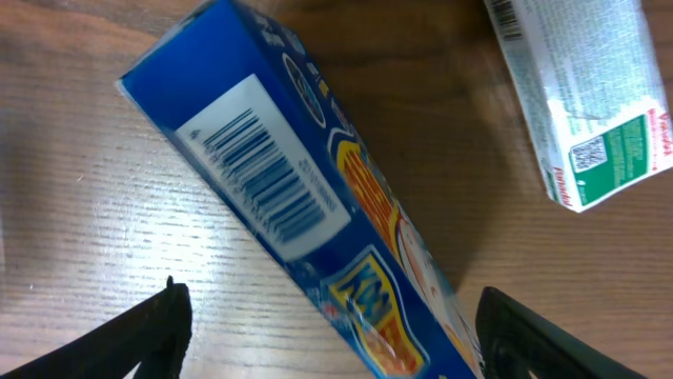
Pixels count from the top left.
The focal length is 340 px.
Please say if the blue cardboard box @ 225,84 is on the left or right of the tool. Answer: Should be left.
